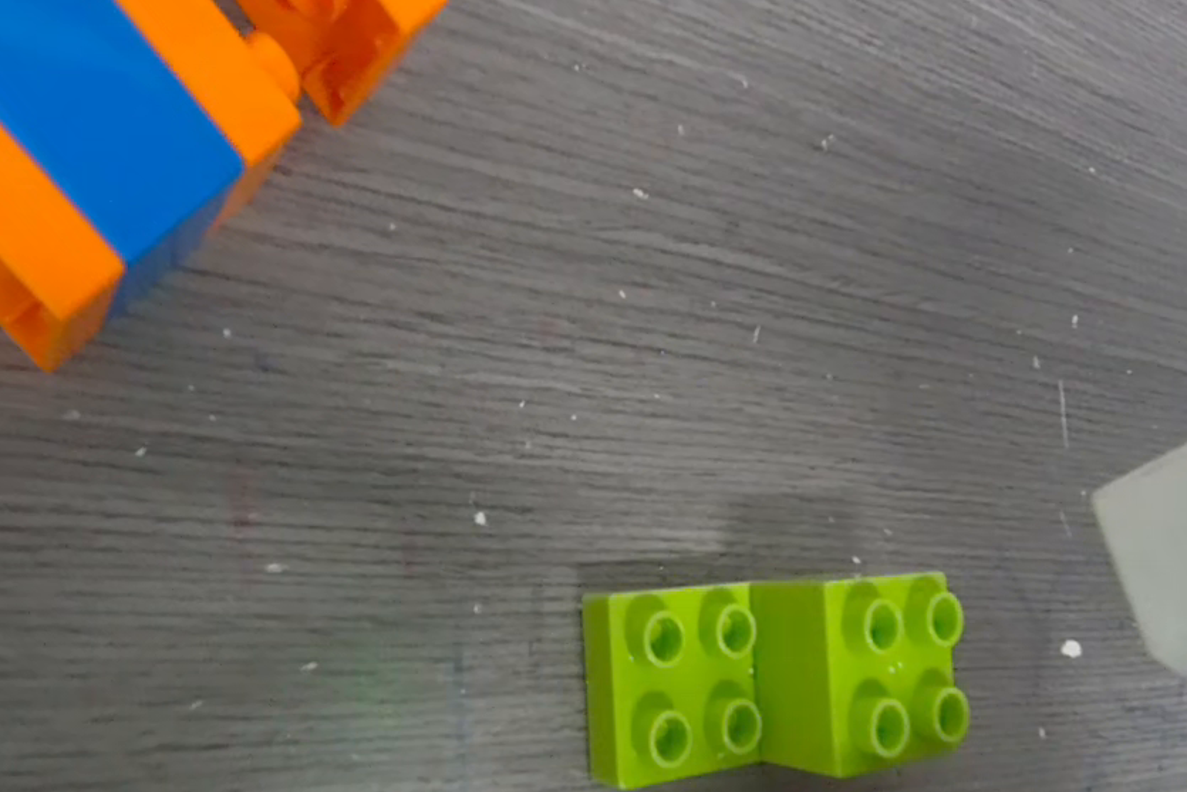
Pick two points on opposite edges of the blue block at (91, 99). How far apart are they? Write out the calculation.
Real span ≈ 1.8 cm
Edge pixels: (24, 148), (155, 53)
Span in pixels = √((155 - 24)² + (148 - 53)²) = 162 px
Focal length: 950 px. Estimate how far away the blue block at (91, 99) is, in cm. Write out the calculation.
Distance from the camera = focal length × real span / span in pixels = 950 × 1.8 / 162 = 10.6 cm
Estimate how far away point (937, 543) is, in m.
0.22
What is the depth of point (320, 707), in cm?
14.9
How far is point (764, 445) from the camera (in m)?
0.20
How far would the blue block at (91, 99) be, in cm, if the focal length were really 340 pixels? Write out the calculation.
Distance from the camera = focal length × real span / span in pixels = 340 × 1.8 / 162 = 3.8 cm
